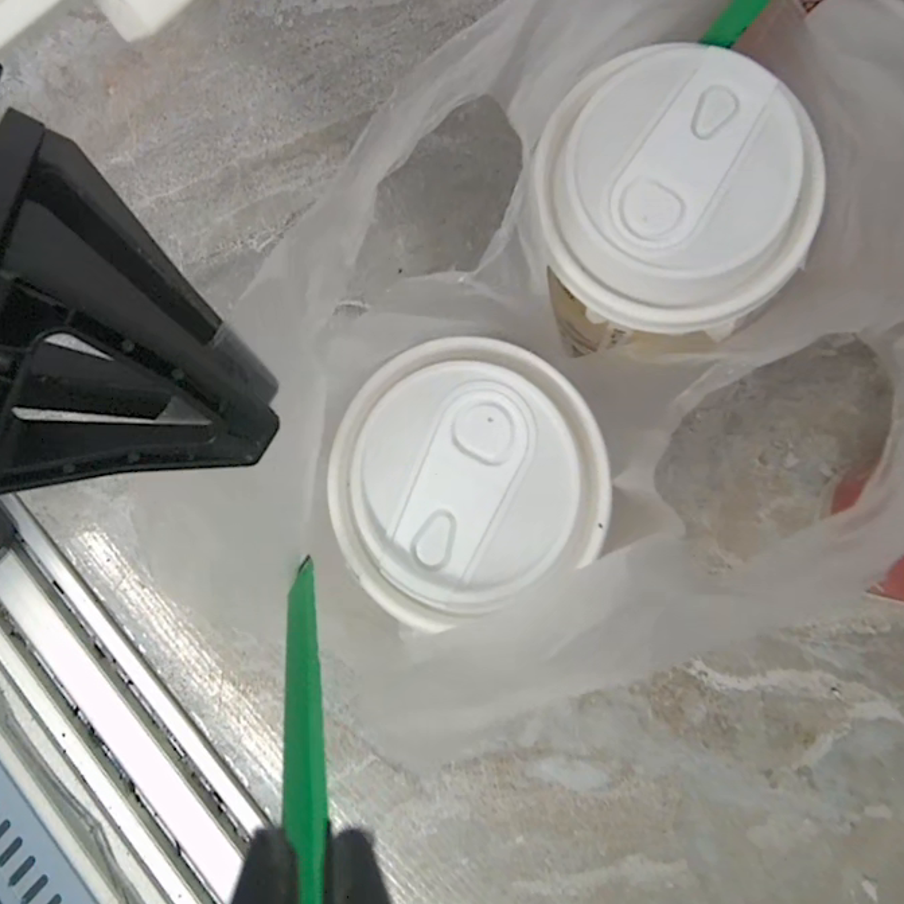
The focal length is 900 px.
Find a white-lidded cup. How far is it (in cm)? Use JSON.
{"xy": [471, 464], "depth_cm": 27.9}
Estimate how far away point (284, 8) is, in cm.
53.0
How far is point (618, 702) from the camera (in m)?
0.423
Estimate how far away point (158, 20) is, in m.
0.155
